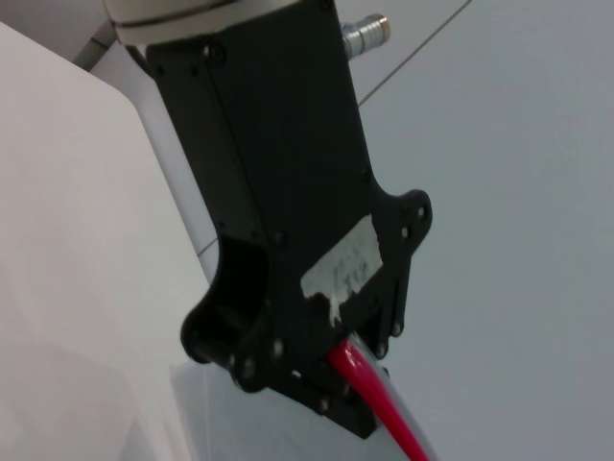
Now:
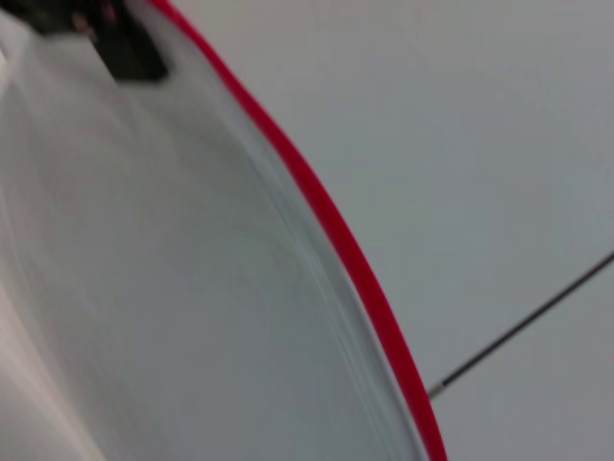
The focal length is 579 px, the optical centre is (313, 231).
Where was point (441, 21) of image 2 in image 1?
out of view
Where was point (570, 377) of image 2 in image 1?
out of view
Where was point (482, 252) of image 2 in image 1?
out of view
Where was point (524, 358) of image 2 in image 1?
out of view
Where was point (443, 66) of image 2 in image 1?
out of view
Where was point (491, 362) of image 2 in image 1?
out of view
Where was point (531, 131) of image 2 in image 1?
out of view
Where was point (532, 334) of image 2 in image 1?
out of view
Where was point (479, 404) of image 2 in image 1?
out of view
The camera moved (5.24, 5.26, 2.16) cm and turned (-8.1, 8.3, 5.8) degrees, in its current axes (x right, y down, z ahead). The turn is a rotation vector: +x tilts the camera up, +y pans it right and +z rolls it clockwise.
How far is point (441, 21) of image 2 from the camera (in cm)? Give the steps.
In image 1: out of view, so can't triangulate
Depth ≈ 33.0 cm
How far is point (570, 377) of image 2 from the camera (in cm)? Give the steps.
In image 1: out of view, so can't triangulate
Depth ≈ 29.0 cm
